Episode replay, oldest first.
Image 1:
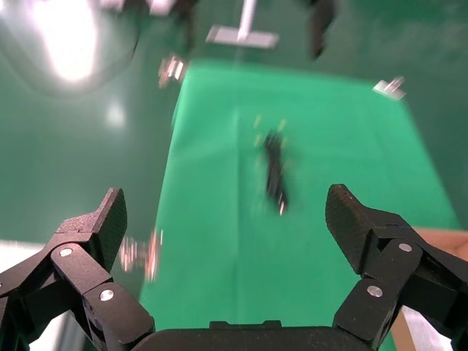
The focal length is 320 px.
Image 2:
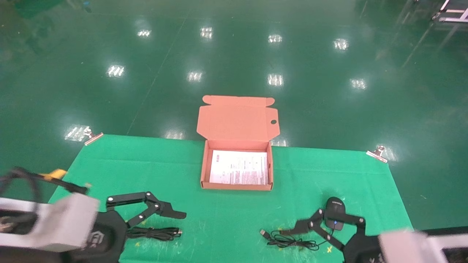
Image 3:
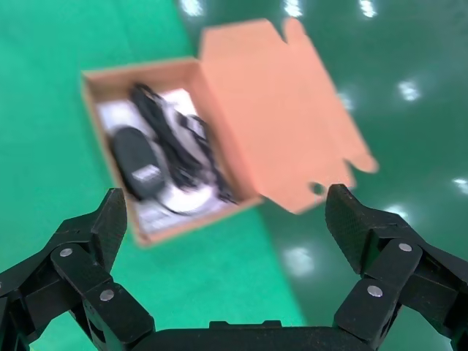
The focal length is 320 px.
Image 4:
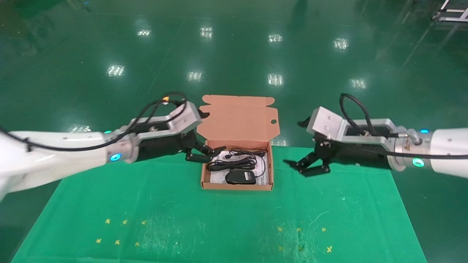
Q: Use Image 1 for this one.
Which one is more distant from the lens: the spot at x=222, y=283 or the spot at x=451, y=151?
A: spot at x=451, y=151
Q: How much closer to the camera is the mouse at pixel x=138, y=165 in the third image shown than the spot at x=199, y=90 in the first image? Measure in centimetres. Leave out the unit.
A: 34.0
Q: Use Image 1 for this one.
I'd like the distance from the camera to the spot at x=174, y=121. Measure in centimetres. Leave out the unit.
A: 69.4
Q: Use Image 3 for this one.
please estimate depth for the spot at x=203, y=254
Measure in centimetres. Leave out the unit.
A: 45.3
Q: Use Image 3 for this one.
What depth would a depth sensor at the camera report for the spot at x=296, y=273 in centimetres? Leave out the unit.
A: 51.3
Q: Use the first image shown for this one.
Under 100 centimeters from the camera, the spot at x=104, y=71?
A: yes
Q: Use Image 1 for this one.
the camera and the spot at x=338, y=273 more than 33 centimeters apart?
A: yes
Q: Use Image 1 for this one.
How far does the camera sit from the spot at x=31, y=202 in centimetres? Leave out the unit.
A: 52.1
